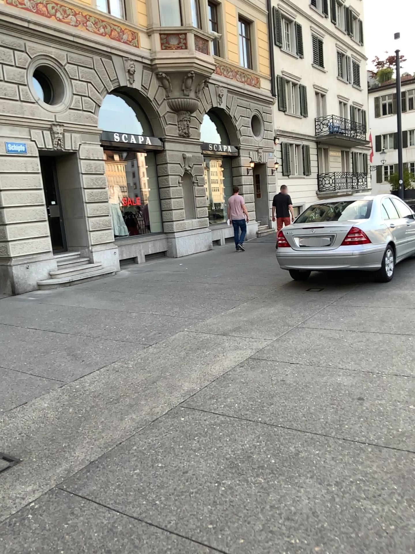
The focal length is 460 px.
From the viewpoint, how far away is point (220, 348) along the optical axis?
15.5 ft

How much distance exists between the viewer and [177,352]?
4.72 meters

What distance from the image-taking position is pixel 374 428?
2850 millimetres

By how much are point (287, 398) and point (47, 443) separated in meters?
1.72

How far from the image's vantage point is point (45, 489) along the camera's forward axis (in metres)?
2.57

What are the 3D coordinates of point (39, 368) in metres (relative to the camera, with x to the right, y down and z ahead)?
(-1.67, 0.91, 4.52)

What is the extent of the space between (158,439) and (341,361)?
185 cm

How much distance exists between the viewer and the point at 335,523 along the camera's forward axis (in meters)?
2.06

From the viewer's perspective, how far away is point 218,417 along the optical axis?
10.6 feet

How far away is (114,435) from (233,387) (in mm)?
1050

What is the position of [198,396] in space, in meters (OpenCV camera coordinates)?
(-0.07, 0.95, 3.63)

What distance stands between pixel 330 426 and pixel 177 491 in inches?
43.0

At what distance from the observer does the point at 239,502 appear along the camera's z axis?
2273 mm

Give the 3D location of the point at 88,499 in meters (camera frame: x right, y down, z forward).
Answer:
(-0.63, 1.18, 2.42)

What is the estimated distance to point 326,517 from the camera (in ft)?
6.89

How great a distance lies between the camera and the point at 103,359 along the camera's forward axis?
4.67 m
